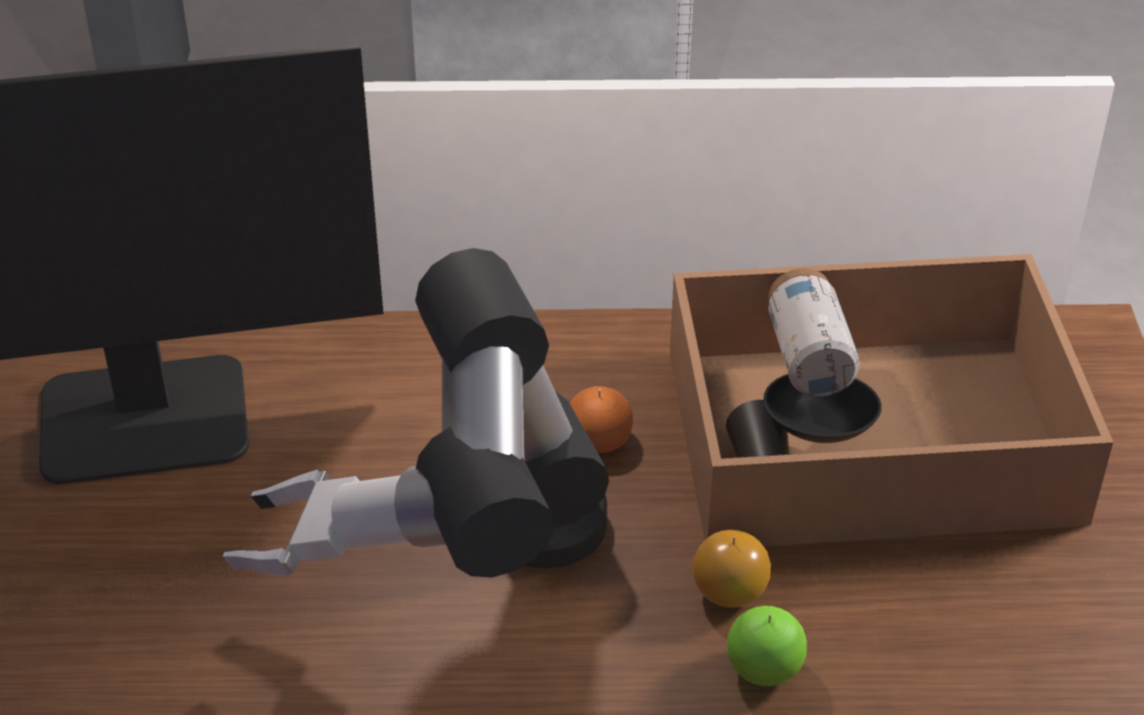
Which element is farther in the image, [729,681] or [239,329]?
[239,329]

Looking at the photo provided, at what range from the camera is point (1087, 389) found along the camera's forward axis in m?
1.90

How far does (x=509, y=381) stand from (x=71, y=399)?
631 mm

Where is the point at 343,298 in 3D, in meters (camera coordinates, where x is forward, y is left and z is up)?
(1.972, 0.242, 0.063)

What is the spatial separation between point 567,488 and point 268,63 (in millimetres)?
498

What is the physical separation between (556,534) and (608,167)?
64.1 centimetres

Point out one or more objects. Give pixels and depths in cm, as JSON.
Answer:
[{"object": "bowl", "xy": [822, 411], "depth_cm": 197.4}]

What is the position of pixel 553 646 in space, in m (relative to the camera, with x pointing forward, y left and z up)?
(1.803, 0.018, -0.280)

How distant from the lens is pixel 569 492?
1823 millimetres

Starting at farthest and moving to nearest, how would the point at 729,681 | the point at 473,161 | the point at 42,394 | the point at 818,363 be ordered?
the point at 473,161, the point at 42,394, the point at 818,363, the point at 729,681

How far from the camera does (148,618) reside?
5.997 ft

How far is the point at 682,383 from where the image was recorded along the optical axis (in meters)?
2.02

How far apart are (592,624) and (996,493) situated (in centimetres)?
43.0

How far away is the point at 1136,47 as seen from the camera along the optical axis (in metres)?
4.04

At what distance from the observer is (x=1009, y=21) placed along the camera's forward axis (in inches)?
162.28

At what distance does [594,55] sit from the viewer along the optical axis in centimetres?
346.4

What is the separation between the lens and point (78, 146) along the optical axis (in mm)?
1789

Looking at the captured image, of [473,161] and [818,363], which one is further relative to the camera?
[473,161]
